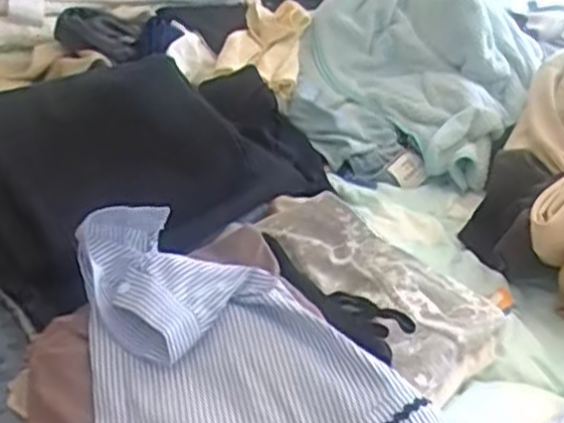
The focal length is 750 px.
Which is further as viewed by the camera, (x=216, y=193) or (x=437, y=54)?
(x=437, y=54)

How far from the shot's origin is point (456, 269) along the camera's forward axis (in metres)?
0.761

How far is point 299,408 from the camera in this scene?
47.5cm

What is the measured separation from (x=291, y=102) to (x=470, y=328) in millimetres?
448

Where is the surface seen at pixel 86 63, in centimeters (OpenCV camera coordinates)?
(-23.4, -17.8, 89.3)

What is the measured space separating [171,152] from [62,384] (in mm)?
235

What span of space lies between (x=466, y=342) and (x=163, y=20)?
611 mm

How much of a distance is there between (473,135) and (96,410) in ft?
1.996

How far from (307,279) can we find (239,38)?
0.485 m

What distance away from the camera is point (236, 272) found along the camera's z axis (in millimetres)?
537

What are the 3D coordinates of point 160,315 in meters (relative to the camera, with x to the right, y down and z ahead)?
(-0.081, 0.070, 0.503)

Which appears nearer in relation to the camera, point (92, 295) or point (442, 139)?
point (92, 295)

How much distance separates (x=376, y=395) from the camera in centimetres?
46.9

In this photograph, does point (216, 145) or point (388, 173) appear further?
point (388, 173)

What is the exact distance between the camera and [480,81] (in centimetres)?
102.4

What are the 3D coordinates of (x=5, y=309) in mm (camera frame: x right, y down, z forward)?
(-249, 88, 674)

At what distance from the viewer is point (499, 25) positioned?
1.025m

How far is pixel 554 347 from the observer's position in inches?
25.13

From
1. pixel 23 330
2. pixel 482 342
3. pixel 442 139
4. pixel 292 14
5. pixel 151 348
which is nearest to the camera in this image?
pixel 151 348

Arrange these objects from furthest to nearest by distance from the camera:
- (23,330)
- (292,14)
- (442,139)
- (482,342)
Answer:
(292,14), (442,139), (23,330), (482,342)

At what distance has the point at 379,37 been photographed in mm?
1051

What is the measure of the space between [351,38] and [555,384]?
0.607 metres

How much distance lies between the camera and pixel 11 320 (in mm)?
661
